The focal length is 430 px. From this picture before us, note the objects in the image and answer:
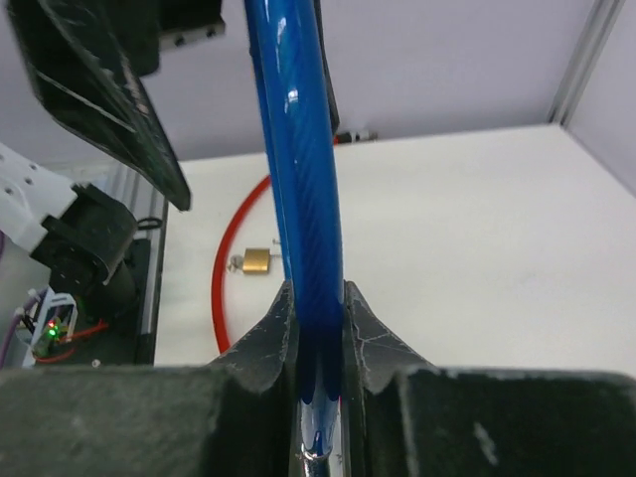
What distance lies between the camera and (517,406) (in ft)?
0.106

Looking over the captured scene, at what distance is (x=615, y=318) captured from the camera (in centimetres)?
48.8

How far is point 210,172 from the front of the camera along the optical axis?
69.1 cm

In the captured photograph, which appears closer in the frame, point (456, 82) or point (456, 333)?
point (456, 333)

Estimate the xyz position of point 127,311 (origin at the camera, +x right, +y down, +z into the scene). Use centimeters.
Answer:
(-21.6, 8.3, 49.2)

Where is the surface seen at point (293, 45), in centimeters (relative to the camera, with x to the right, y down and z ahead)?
(-0.4, -3.5, 7.8)

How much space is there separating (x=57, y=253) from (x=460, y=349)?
41.4cm

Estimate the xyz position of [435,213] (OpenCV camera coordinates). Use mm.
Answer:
(171, -37, 618)

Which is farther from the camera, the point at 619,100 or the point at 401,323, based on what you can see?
the point at 619,100

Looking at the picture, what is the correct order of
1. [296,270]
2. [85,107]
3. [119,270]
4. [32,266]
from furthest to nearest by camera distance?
[32,266] → [119,270] → [85,107] → [296,270]

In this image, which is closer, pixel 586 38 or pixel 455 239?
pixel 455 239

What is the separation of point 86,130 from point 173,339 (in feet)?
1.083

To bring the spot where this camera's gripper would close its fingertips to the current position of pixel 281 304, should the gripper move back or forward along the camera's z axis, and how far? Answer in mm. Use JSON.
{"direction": "back", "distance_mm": 34}

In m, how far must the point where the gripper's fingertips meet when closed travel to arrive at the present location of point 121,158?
0.114

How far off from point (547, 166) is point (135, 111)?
0.698 metres

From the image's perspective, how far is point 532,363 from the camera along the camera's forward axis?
1.479ft

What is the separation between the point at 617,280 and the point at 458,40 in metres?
0.428

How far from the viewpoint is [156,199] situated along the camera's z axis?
64.4 centimetres

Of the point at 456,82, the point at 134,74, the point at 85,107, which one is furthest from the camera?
the point at 456,82

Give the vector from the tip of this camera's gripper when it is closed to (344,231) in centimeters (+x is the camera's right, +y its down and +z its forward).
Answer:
(3.5, -2.7, 44.3)

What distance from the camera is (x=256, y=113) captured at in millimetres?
711

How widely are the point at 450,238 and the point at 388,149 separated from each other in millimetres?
223

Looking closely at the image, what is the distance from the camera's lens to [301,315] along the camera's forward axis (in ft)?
0.340

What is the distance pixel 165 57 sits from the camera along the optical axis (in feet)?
2.053

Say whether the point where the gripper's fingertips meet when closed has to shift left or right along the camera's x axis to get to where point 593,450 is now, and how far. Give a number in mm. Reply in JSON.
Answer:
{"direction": "right", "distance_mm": 18}

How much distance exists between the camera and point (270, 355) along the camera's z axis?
0.084 m

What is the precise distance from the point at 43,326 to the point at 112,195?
22.9 centimetres
